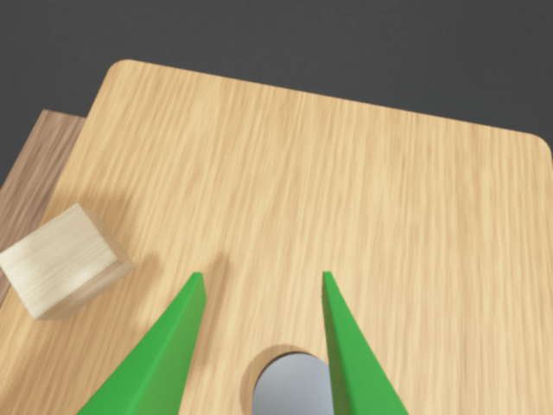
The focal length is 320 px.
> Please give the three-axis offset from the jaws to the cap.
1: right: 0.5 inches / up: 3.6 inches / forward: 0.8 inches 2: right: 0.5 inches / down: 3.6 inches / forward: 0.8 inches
2
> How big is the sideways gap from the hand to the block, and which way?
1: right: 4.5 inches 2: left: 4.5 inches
2
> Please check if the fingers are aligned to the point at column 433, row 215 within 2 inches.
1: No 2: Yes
1
